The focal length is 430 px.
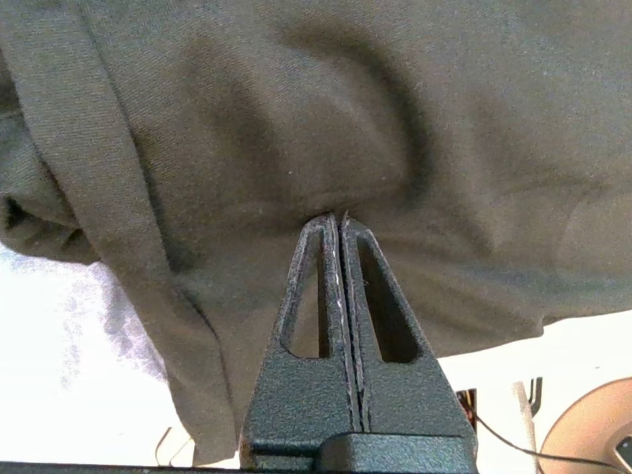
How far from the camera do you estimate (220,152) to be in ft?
0.345

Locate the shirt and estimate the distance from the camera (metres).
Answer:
(337, 118), 0.109 metres

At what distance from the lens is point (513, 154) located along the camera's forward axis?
0.130 m

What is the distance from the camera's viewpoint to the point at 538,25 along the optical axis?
12.2cm

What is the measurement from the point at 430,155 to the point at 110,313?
0.103m

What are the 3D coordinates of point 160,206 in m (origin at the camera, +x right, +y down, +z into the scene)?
(-0.039, -0.008, 0.105)

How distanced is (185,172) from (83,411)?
3.79 inches

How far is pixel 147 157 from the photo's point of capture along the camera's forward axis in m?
0.098

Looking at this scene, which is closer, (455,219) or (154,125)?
(154,125)

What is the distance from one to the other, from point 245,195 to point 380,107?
0.140 ft

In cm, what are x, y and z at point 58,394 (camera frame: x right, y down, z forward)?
(-8.4, 5.1, 13.4)

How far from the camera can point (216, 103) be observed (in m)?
0.100

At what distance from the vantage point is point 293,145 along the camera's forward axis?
0.108m

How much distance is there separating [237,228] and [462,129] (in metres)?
0.068

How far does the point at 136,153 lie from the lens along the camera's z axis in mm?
96

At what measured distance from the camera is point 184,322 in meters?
0.117

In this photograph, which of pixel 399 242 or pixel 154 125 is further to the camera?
pixel 399 242
